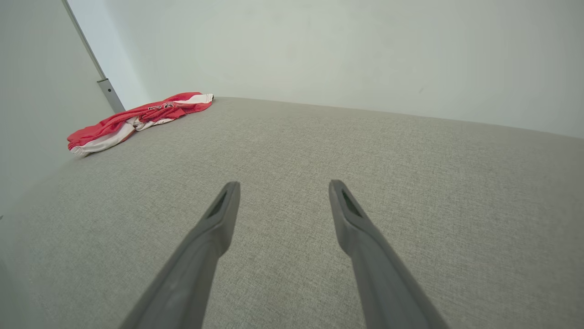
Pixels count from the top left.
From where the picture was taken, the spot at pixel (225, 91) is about 30.3 inches away.
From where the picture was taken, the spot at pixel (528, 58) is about 14.4 inches away.
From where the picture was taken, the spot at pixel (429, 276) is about 6.0 inches away.
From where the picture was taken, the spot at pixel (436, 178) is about 8.7 inches away.
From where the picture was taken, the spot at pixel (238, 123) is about 15.3 inches away.
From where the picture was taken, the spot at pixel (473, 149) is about 10.1 inches away.
